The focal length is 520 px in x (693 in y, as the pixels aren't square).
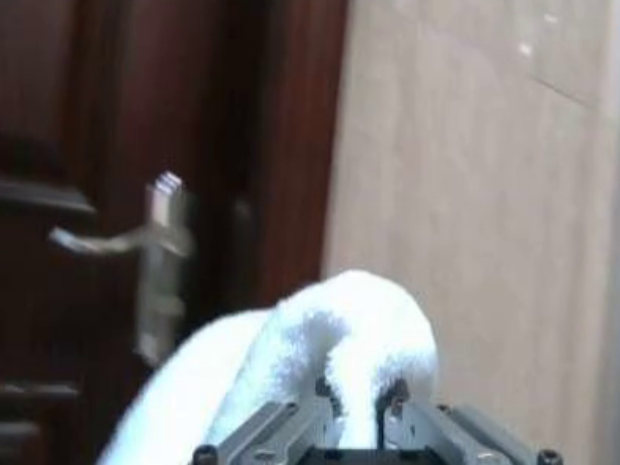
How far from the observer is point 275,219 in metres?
0.468

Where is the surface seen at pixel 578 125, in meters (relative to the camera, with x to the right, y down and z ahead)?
(0.368, -0.110, 0.682)

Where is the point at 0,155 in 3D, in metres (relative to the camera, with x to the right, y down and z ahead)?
(-0.276, -0.052, 0.470)

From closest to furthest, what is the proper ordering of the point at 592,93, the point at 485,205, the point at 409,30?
the point at 409,30 → the point at 485,205 → the point at 592,93

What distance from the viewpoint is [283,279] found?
46.9 cm

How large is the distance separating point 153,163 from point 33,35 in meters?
0.135

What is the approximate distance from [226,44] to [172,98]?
7.2 centimetres

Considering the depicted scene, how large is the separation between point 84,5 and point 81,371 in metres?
0.262

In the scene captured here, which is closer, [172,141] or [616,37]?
[172,141]

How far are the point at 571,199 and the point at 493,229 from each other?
15.6 cm

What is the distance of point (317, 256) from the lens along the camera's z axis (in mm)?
481

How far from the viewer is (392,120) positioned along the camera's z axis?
0.538 m

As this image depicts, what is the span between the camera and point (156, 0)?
520mm

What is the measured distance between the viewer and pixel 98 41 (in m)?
0.500

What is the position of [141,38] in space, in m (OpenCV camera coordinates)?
(-0.167, -0.145, 0.516)

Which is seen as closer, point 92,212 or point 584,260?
point 92,212

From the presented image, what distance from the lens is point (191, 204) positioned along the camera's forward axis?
1.775ft

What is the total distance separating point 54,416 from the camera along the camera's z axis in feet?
1.626

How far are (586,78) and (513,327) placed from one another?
0.286 m

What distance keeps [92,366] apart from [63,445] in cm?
6.0

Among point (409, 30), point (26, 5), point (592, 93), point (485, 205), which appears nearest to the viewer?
point (26, 5)

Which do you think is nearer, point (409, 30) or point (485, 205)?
point (409, 30)

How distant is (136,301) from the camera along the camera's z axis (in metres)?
0.521
